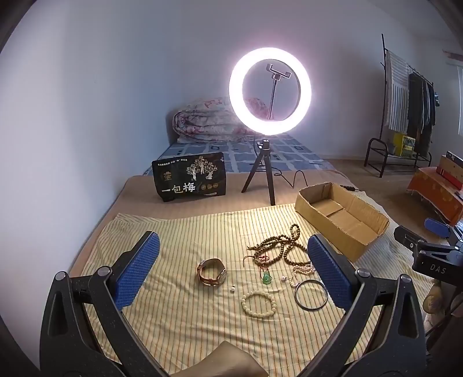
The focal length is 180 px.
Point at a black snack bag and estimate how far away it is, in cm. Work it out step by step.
Location: (189, 177)
Edges: (154, 181), (225, 173)
Apparent span = √((225 − 154)² + (181 − 173)²) = 71 px
Actual span ≈ 23.6 cm
Distance from the camera = focal length × actual span / apparent span = 180 × 23.6 / 71 = 59.8 cm
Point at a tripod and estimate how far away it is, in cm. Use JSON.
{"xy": [264, 153], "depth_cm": 54.2}
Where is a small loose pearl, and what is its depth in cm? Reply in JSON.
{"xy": [231, 288], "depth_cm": 29.8}
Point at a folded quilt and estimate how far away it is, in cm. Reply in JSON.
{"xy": [207, 121], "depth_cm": 123.4}
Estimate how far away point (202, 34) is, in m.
1.307
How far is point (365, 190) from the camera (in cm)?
126.1
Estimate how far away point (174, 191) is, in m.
0.551
